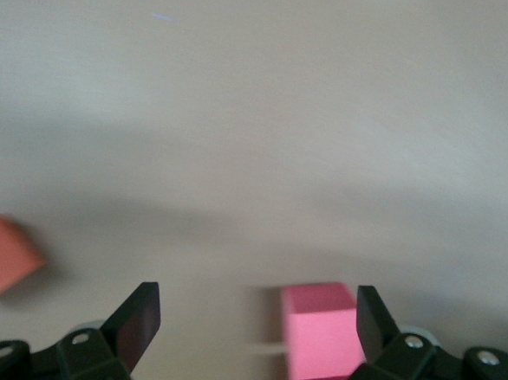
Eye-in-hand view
To tow the pink block at column 321, row 336 over to the orange block at column 20, row 258, which way should the robot drag it, left or right?
A) right
B) left
=> B) left
With x increasing rightward in the image, would sorting the list [the pink block at column 321, row 336, the orange block at column 20, row 258] by ascending x leave it unchanged?
A) yes
B) no
=> B) no
